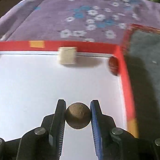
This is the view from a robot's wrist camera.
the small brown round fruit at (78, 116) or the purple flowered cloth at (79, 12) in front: the small brown round fruit
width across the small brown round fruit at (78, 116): 0.8 inches
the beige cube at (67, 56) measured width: 1.1 inches
